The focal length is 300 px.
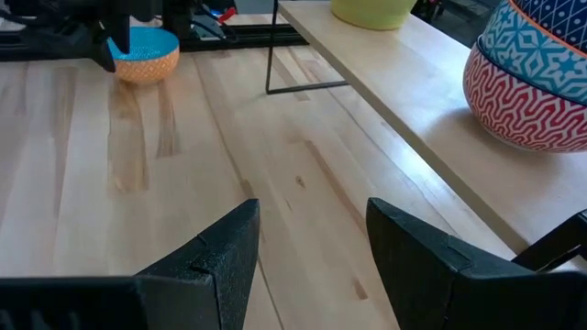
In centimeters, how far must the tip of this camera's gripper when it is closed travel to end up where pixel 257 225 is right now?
2.6

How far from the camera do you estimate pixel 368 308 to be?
0.277 metres

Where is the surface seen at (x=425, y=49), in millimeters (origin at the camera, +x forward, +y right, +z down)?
(350, 157, -136)

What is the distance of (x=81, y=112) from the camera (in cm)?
41.3

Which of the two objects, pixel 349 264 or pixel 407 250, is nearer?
pixel 407 250

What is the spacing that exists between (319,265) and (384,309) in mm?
72

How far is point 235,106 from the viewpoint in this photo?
47.1 centimetres

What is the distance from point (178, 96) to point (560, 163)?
465mm

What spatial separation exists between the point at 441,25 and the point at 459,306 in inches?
153.27

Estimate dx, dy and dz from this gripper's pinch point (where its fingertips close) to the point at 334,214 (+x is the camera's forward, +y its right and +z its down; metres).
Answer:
(0.238, 0.039, 0.039)

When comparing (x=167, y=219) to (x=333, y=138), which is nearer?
(x=167, y=219)

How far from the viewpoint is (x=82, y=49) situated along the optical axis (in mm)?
313

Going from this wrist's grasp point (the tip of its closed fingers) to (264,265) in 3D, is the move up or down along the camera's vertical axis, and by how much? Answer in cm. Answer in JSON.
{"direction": "down", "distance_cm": 8.0}

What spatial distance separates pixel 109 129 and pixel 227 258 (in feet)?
1.346

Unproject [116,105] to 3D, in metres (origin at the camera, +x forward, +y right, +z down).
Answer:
(0.434, -0.255, -0.086)

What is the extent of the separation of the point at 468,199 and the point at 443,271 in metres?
0.153

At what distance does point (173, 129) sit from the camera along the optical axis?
1.356 feet

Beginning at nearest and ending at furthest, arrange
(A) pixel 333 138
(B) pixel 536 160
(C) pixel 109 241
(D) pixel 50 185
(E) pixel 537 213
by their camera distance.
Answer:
(E) pixel 537 213, (B) pixel 536 160, (C) pixel 109 241, (D) pixel 50 185, (A) pixel 333 138

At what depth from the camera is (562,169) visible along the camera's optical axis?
0.719 feet

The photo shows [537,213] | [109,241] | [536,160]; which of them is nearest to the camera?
[537,213]

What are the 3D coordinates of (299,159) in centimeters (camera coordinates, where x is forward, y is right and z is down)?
(40.4, 1.0, -0.6)

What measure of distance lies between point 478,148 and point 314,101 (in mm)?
319

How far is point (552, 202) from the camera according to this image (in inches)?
7.64

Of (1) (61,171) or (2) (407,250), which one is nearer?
(2) (407,250)

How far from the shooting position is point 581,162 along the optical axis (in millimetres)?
228

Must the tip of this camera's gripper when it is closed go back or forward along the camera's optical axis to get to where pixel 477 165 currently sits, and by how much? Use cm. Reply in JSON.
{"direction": "forward", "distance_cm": 10.2}

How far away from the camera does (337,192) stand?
1.215 ft
